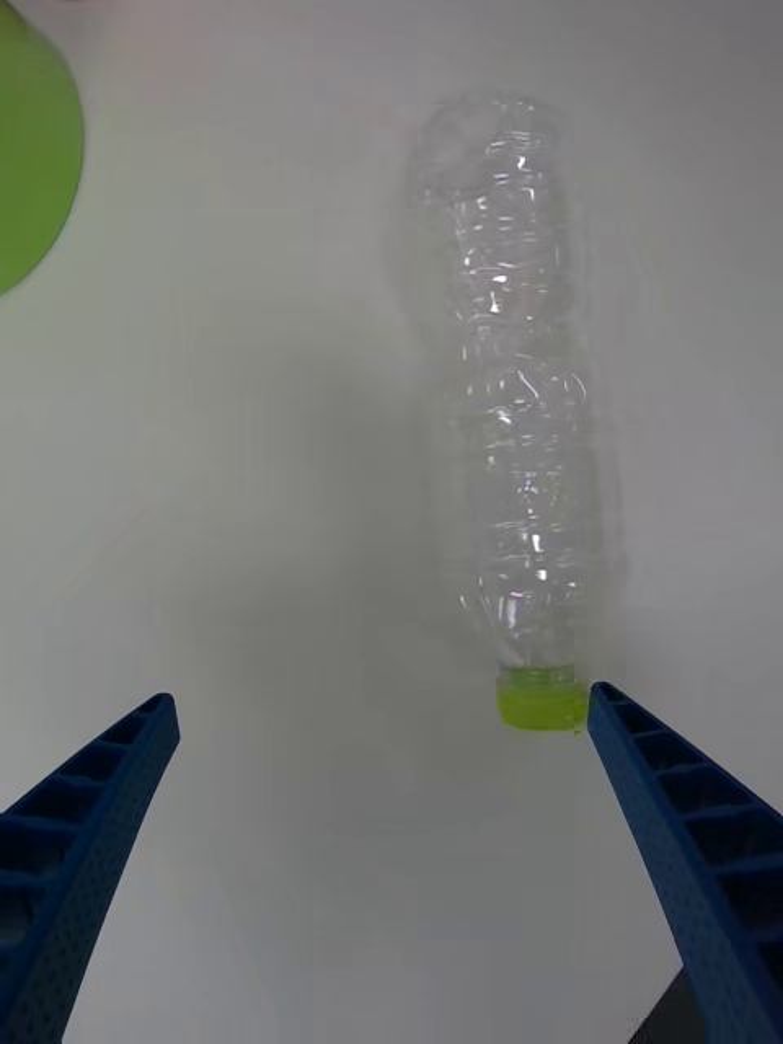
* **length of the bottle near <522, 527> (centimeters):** 24.5
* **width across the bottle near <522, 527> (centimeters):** 5.6
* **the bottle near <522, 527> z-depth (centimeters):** 22.6
